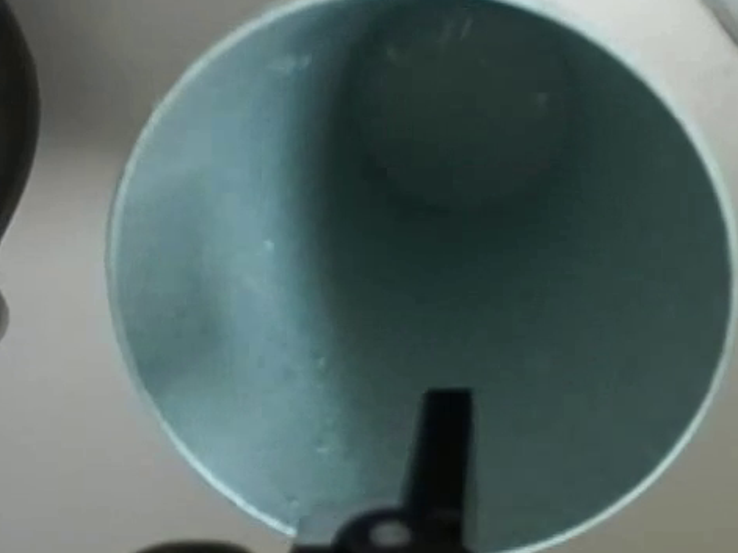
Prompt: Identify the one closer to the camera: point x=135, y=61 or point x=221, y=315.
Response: Point x=221, y=315.

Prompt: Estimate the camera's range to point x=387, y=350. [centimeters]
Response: About 22.9 cm.

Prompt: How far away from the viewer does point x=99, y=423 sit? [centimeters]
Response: About 32.5 cm.

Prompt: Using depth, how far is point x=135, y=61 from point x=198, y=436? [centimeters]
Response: About 13.3 cm.

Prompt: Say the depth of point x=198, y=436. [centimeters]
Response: About 17.9 cm.

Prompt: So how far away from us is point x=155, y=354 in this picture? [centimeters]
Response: About 17.6 cm.

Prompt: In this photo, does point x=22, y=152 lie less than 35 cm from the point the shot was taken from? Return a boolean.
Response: True

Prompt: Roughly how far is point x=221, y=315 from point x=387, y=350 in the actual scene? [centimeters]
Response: About 4.4 cm.

